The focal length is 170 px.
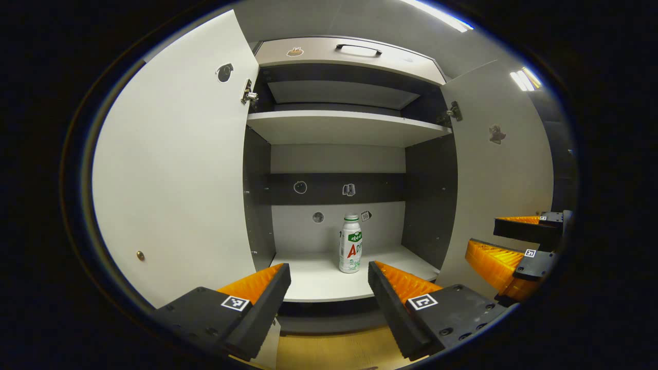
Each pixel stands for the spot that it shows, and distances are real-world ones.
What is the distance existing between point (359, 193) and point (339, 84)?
16.25 inches

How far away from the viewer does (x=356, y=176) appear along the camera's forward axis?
0.564 metres

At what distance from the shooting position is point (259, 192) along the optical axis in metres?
0.416

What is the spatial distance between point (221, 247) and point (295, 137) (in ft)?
1.258

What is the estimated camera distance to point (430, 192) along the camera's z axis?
435mm

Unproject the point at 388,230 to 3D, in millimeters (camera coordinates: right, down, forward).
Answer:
(236, 188, 590)

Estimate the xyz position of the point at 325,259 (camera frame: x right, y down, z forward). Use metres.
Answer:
(-0.007, 0.279, 0.514)

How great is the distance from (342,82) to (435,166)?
383mm

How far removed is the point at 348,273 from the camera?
421 mm

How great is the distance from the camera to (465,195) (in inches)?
10.77

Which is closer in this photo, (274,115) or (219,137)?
(219,137)

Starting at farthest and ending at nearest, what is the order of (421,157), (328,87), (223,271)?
(421,157)
(328,87)
(223,271)

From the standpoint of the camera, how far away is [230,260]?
0.202 metres

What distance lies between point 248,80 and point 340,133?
275 millimetres

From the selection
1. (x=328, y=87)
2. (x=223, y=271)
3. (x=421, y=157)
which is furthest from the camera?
(x=421, y=157)

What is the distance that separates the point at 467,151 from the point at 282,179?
54.2cm

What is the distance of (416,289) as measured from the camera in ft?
0.262

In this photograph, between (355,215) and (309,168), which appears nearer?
(355,215)

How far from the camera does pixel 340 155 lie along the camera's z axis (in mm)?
556

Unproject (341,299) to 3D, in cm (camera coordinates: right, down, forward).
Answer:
(3.2, 30.0, 30.6)

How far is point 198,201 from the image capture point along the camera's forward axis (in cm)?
14.8

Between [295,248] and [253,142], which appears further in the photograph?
[295,248]

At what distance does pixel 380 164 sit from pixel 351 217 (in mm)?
270
